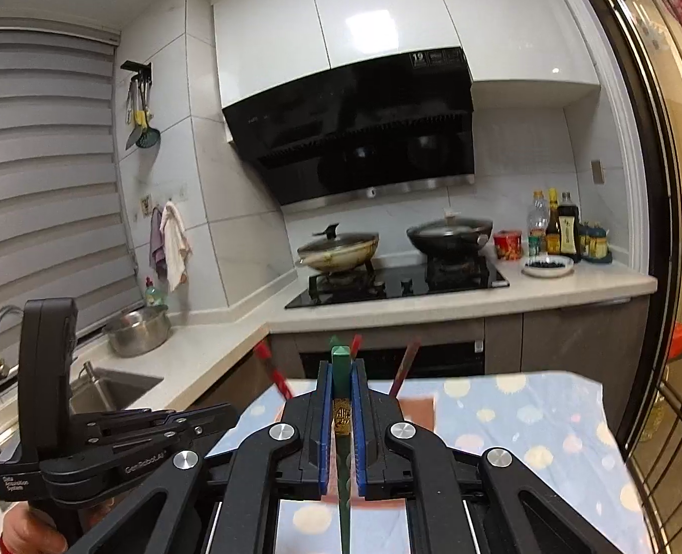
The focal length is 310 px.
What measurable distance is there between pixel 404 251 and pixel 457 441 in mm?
1067

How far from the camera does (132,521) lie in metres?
0.040

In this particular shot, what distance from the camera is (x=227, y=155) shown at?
1.100m

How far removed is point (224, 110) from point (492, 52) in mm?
991

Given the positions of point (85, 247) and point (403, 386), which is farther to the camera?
point (85, 247)

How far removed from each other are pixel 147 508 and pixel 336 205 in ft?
4.731

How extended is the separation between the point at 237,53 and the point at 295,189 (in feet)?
2.233

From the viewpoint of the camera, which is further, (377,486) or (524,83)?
(524,83)

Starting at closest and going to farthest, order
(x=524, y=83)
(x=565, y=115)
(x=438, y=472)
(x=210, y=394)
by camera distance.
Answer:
(x=438, y=472) → (x=210, y=394) → (x=524, y=83) → (x=565, y=115)

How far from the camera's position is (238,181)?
3.806 feet

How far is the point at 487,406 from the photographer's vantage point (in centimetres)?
47.0

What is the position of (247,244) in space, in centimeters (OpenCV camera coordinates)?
(-36.8, -12.9, 118.7)

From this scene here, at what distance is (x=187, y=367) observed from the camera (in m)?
0.727

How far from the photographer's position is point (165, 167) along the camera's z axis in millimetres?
966

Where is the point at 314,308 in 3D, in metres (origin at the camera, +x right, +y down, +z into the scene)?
(-0.089, 0.102, 1.026)

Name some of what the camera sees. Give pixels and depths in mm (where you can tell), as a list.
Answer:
- green chopstick (344, 483)
- tabletop (542, 438): 358 mm

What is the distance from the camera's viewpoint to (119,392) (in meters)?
0.702

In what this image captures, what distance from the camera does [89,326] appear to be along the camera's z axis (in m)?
0.867
